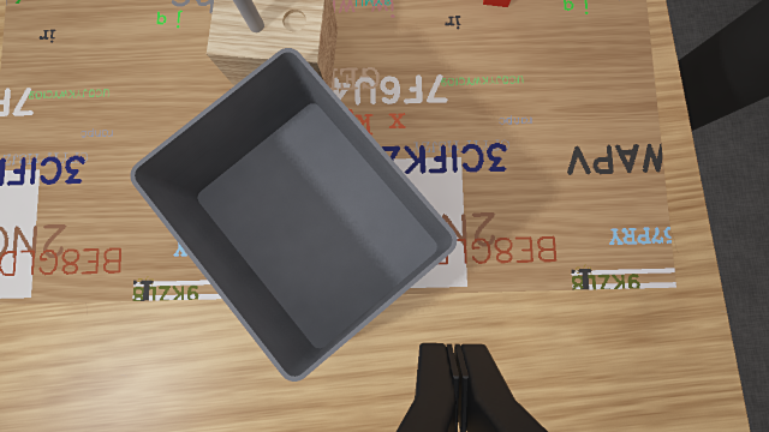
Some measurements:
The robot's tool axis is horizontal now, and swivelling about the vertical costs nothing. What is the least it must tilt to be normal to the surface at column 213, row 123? 0 degrees.
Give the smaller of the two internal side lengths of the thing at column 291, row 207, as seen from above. 128mm.
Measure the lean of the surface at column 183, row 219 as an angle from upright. 0 degrees.
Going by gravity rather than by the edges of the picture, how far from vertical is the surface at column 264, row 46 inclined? 90 degrees.
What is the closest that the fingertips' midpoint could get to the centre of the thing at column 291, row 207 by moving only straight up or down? 105mm.
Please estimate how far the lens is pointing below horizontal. 83 degrees.
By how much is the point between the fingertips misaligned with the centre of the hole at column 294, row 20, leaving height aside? 224mm.
